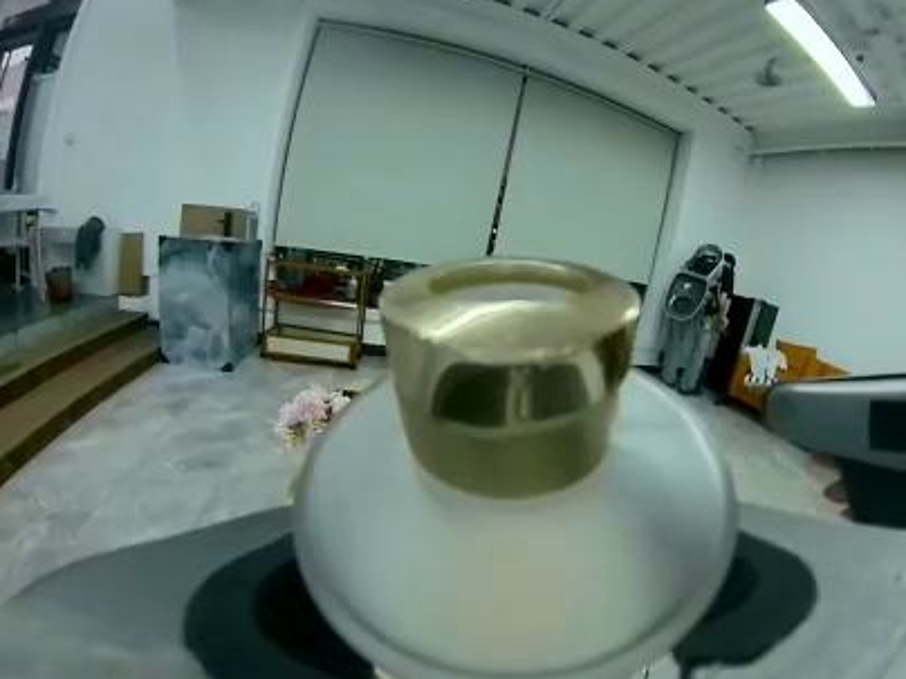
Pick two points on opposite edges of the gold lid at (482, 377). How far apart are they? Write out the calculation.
Real size ≈ 4.5 cm
Edge pixels: (393, 377), (624, 377)
Size in the image = 624 − 393 = 231 px
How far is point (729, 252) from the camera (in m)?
2.999
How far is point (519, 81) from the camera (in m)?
2.296
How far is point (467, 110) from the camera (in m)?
2.271
